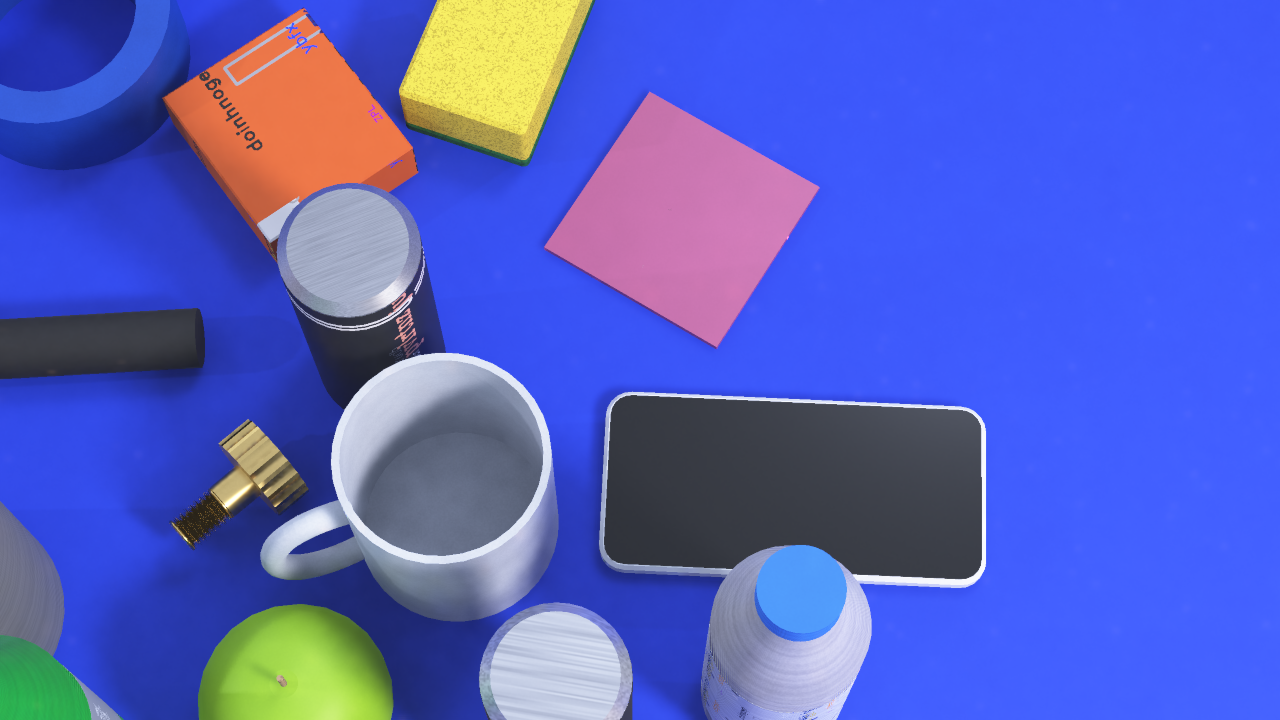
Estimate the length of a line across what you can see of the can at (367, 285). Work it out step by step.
Real span ≈ 5.1 cm
Endpoints: (296, 313), (425, 263)
Span in the image = √((425 - 296)² + (313 - 263)²) = 138 px
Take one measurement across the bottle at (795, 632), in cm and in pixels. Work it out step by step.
Real span ≈ 5.6 cm
Endpoints: (708, 632), (870, 632)
Span in the image = 870 - 708 = 162 px
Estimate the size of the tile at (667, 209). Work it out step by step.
Real span ≈ 8.6 cm
Endpoints: (597, 169), (767, 268)
Span in the image = √((767 - 597)² + (268 - 169)²) = 197 px
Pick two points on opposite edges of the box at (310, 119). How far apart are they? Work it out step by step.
Real span ≈ 7.4 cm
Endpoints: (221, 186), (361, 82)
Span in the image = √((361 - 221)² + (186 - 82)²) = 174 px
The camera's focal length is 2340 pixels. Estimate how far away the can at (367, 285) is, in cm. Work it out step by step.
Distance = focal length · real span / span in the image = 2340 · 5.1 / 138 = 86.5 cm
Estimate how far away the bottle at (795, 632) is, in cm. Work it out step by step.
Distance = focal length · real span / span in the image = 2340 · 5.6 / 162 = 80.9 cm
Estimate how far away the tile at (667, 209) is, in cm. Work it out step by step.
Distance = focal length · real span / span in the image = 2340 · 8.6 / 197 = 102.2 cm
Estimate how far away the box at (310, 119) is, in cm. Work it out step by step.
Distance = focal length · real span / span in the image = 2340 · 7.4 / 174 = 99.5 cm
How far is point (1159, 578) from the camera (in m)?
0.95
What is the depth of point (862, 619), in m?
0.81
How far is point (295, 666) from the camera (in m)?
0.87
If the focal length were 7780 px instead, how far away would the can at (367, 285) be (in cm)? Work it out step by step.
Distance = focal length · real span / span in the image = 7780 · 5.1 / 138 = 287.5 cm
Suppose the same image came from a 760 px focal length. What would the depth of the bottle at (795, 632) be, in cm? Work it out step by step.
Distance = focal length · real span / span in the image = 760 · 5.6 / 162 = 26.3 cm
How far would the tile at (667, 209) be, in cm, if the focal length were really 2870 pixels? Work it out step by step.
Distance = focal length · real span / span in the image = 2870 · 8.6 / 197 = 125.3 cm
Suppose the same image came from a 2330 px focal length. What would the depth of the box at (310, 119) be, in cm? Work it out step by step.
Distance = focal length · real span / span in the image = 2330 · 7.4 / 174 = 99.1 cm
